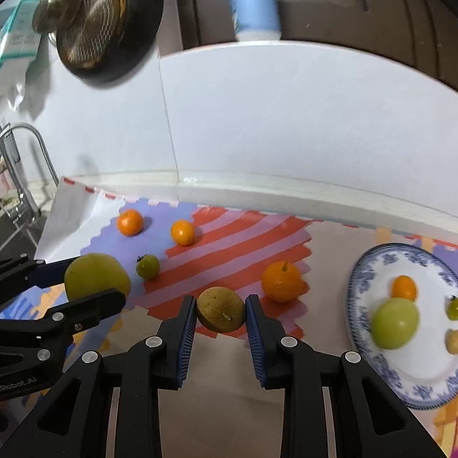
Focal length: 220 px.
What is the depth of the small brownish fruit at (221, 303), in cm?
11.2
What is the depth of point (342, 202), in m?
0.25
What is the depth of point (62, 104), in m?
0.29
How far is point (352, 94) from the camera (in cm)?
16.9
